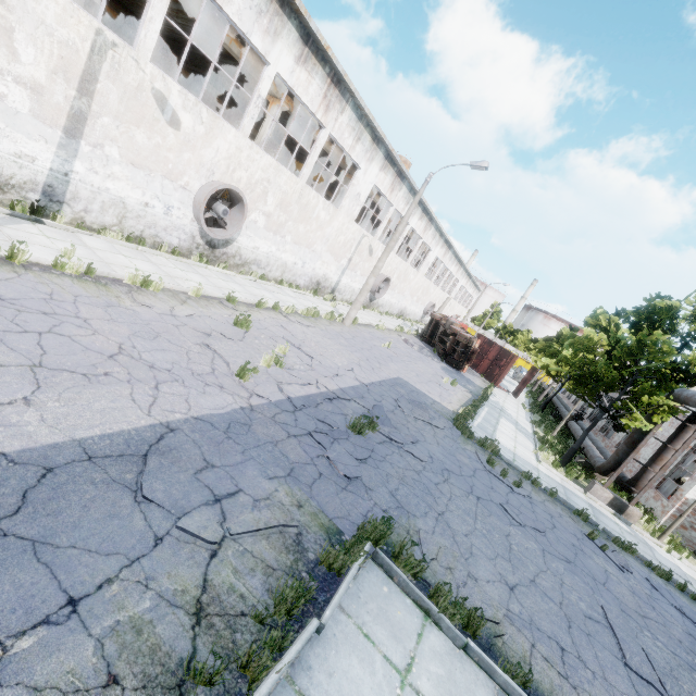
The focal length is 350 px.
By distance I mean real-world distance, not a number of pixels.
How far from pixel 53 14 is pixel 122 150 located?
10.2 feet

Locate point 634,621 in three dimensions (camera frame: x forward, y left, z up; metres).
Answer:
(7.18, -5.92, -5.65)

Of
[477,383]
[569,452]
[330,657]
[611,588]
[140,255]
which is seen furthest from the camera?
[477,383]

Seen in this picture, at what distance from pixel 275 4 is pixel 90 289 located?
11711 millimetres

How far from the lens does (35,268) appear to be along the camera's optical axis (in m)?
7.43

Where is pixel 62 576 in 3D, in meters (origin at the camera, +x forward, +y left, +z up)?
(2.98, 2.44, -1.96)

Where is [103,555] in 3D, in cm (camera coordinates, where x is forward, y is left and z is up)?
(329, 231, -196)

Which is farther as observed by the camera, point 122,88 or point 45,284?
point 122,88

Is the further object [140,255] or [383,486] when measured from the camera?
[140,255]

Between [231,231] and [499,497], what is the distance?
14.0 meters

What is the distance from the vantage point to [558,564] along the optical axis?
301 inches

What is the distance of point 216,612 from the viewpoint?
3348 mm

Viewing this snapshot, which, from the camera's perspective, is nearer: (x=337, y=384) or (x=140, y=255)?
(x=337, y=384)

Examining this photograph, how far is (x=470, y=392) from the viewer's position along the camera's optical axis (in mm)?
20766

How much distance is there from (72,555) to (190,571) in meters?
1.06

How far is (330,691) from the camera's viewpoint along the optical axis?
325cm

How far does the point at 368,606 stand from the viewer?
427cm

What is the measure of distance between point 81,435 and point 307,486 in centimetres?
319

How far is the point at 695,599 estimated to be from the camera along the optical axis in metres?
9.81

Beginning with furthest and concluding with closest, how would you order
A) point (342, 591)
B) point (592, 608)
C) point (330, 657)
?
point (592, 608) > point (342, 591) > point (330, 657)

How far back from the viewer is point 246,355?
352 inches

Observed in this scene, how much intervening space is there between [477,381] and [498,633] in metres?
23.9

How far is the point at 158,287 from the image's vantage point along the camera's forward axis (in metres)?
9.70
